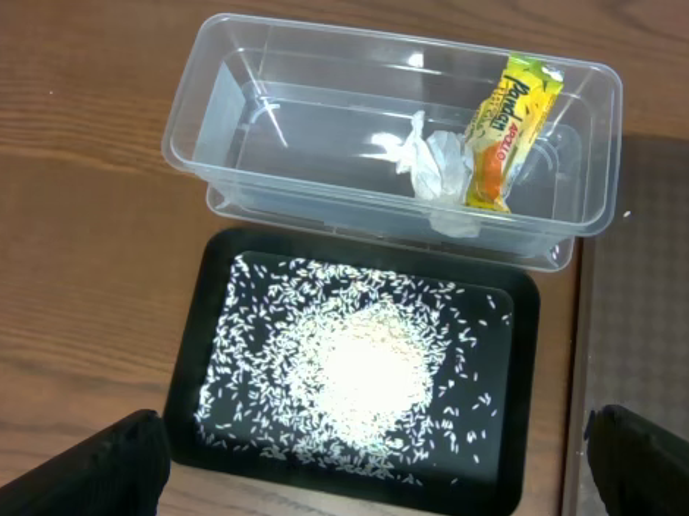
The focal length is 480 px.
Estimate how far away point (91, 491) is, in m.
0.071
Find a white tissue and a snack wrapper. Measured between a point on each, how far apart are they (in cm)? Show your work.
White tissue: at (437, 163), depth ≈ 38.6 cm
Snack wrapper: at (503, 131), depth ≈ 38.1 cm
Gap in the image plane ≈ 5.8 cm
Depth gap = 38.6 − 38.1 = 0.5 cm
Straight-line distance = √(gap in the image plane² + depth gap²) = √(5.8² + 0.5²) = 5.8 cm
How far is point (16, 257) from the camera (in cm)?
43.7
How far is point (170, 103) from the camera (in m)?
0.471
